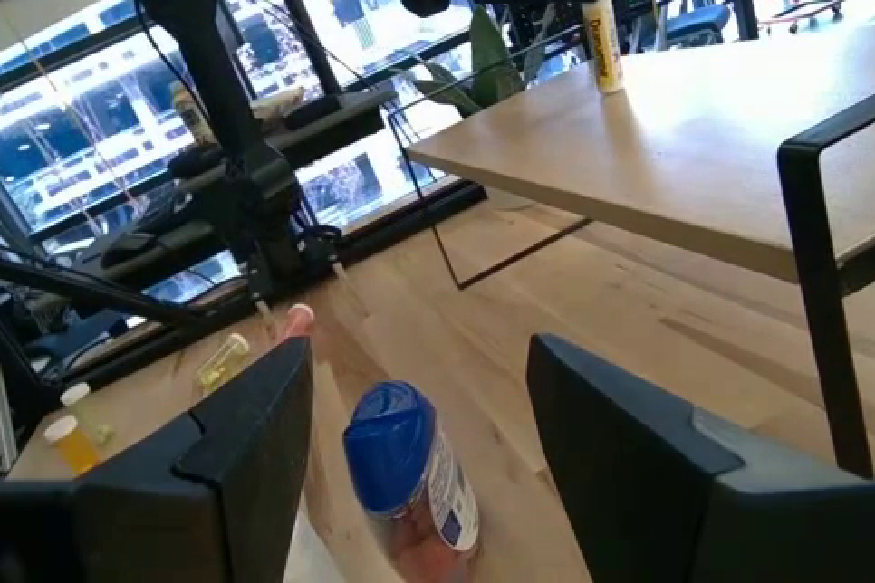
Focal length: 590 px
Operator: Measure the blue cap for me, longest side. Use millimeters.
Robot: I'd guess 57 mm.
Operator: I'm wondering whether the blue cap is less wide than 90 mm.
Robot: Yes.
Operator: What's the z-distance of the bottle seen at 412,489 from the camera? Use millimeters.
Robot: Close to 259 mm.
